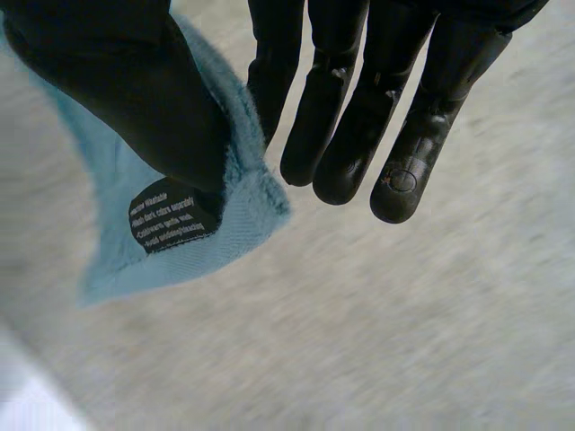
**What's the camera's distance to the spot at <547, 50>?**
25.3 in

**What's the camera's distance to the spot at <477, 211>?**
24.9 in

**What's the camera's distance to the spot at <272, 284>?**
23.6 in

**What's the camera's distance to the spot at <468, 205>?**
24.9 in

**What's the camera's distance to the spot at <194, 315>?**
23.1 in

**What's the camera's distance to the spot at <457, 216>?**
24.8 in

